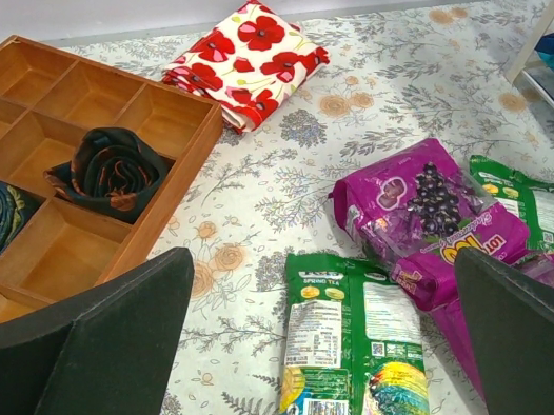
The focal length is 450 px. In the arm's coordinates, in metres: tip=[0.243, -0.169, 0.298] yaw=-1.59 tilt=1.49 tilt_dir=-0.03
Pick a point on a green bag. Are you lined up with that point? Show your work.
Green bag: at (354, 383)
Where the gripper would land if lowered vertically: (279, 406)
Gap right in the picture ~ 0.060 m
Gap up in the picture ~ 0.017 m
Picture right, in the arm's axes = (cos(yaw), sin(yaw)) = (cos(-1.59), sin(-1.59)) = (-0.019, -1.000)
Picture up, in the arm's axes = (-sin(yaw), cos(yaw)) = (1.000, -0.019)
Move = gap right * picture right + gap up * picture up = 0.060 * (-0.019, -1.000) + 0.017 * (1.000, -0.019) = (0.016, -0.060) m
Goal = tip + move = (0.243, -0.169) + (0.016, -0.060) = (0.259, -0.229) m
Distance to move = sqrt(0.016**2 + (-0.060)**2) = 0.062 m
Lined up (within 0.02 m)? 0.062 >= 0.02, so no
